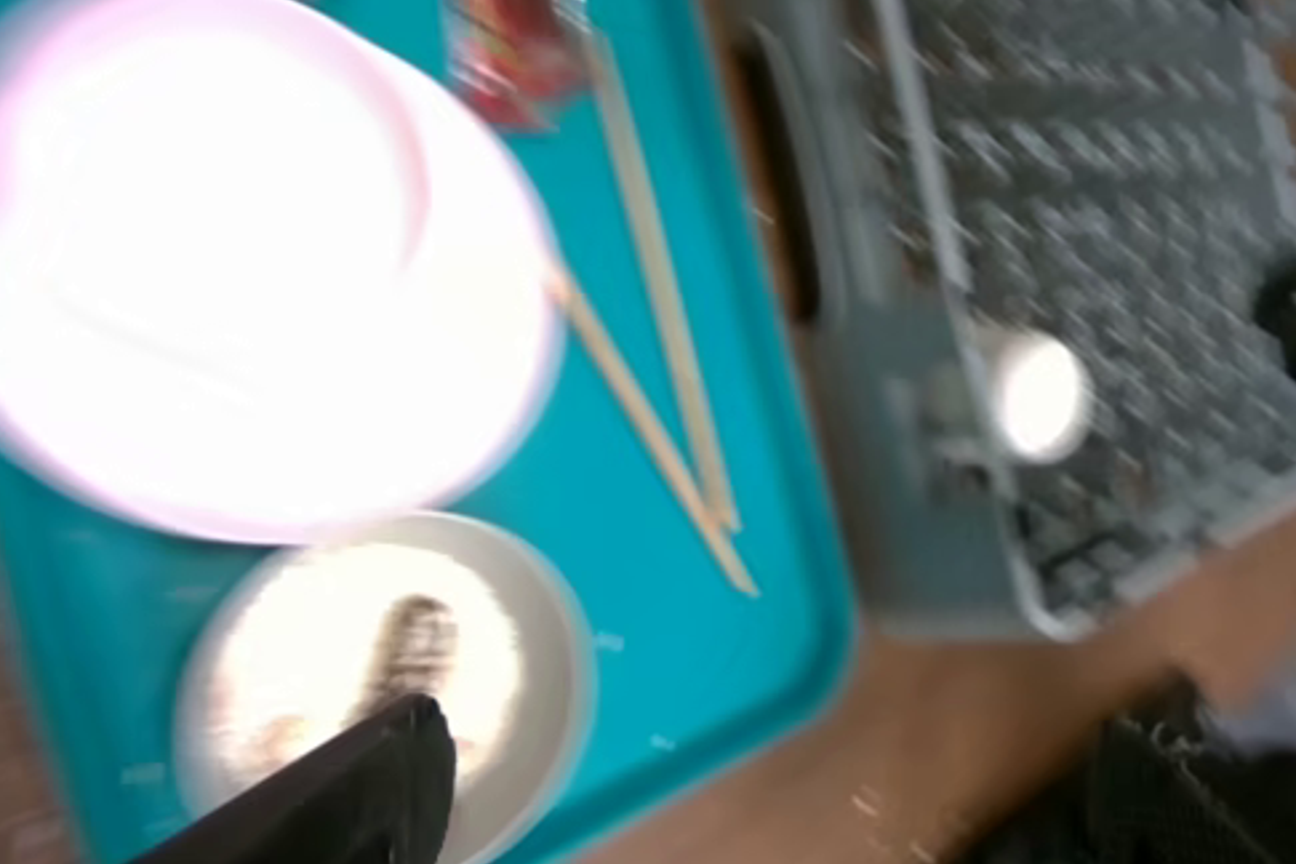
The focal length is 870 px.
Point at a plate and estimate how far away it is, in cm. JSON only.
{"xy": [214, 246], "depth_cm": 26.9}
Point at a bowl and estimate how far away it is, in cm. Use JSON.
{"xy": [377, 673], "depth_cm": 30.1}
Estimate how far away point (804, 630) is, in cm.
43.0
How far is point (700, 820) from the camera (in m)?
0.387
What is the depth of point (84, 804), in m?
0.260
